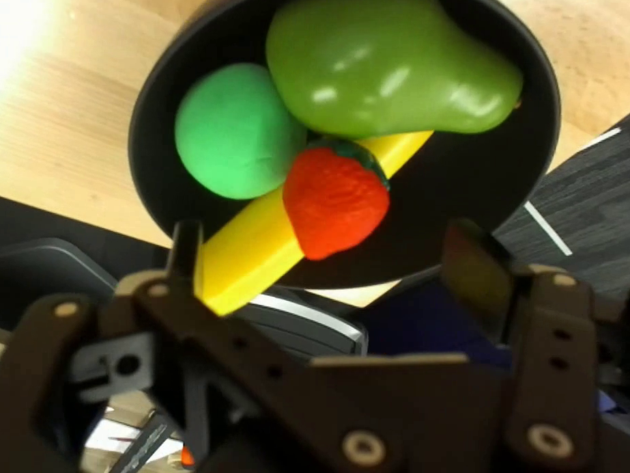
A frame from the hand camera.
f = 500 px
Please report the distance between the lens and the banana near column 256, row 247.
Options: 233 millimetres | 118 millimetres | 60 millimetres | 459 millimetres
233 millimetres
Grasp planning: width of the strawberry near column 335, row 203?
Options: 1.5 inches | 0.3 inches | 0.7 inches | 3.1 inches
1.5 inches
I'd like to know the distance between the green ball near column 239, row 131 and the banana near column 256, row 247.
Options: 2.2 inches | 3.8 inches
2.2 inches
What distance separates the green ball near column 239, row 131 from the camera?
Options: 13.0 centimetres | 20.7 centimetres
20.7 centimetres
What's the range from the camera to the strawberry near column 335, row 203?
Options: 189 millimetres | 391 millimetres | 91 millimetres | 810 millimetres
189 millimetres
